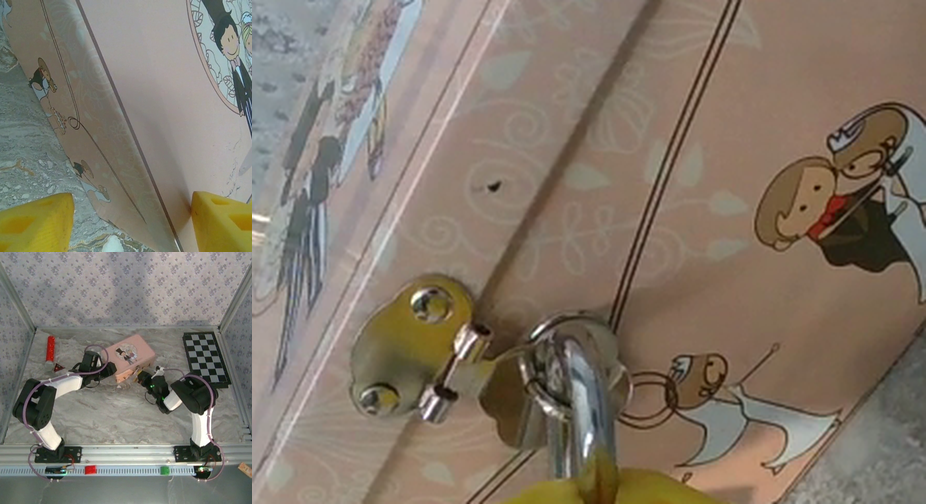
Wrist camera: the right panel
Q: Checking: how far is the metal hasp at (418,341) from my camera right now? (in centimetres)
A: 10.0 centimetres
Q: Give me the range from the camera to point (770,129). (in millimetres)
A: 101 millimetres
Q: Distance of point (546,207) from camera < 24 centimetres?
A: yes
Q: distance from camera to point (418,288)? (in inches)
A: 3.8 inches
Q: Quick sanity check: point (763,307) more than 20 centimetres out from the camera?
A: no
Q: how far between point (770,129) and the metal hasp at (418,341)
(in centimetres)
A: 5.1 centimetres
